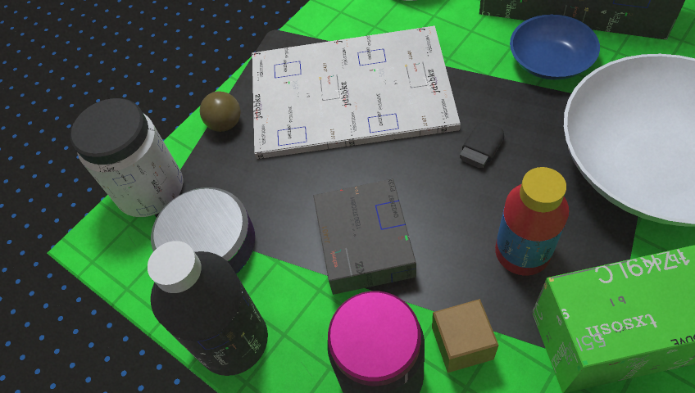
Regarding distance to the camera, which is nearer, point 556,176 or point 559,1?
point 556,176

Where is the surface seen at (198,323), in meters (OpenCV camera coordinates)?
(-0.097, 0.083, 0.394)

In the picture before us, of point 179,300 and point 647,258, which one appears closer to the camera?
point 179,300

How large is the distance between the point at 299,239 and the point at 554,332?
226 mm

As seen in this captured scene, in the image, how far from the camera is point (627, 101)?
0.56 meters

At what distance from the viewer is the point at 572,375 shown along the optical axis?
1.367 ft

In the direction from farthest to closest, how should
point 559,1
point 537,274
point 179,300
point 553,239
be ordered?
point 559,1 → point 537,274 → point 553,239 → point 179,300

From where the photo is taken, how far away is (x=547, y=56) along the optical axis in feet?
2.03

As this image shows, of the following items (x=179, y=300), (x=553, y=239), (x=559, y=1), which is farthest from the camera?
(x=559, y=1)

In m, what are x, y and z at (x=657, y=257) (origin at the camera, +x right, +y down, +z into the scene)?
(0.218, 0.043, 0.425)

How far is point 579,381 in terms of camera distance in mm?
422

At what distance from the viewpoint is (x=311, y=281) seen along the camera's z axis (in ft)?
1.70

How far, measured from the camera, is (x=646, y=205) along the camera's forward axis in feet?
1.69

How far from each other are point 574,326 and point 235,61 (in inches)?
55.01

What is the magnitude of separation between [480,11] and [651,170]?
253 mm

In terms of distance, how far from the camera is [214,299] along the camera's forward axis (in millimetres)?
394

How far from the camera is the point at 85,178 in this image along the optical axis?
4.872 ft

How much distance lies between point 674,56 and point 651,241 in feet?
0.57

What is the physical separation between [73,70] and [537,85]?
57.77 inches

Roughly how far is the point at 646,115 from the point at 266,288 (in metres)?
0.38

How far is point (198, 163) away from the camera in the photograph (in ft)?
1.96

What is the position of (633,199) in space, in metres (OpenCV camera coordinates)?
(0.246, 0.002, 0.521)

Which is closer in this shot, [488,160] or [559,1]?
[488,160]
